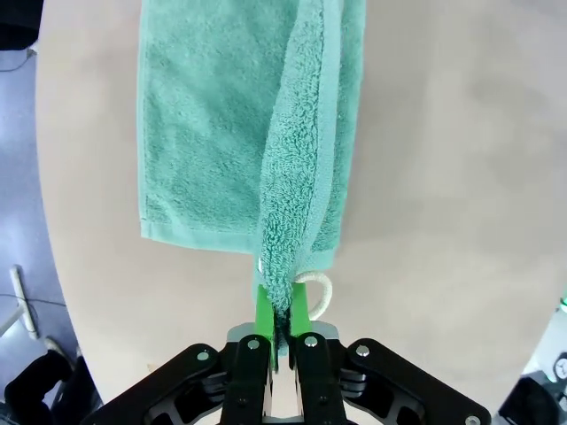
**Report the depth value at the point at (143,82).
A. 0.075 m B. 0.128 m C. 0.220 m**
C.

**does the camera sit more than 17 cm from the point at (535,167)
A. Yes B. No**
A.

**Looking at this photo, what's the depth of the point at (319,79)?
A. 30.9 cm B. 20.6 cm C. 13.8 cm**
C.

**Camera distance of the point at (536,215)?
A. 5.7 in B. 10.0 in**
B.

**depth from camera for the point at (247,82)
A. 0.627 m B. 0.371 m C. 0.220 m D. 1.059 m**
C.

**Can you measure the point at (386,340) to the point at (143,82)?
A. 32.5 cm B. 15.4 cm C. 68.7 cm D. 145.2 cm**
A.

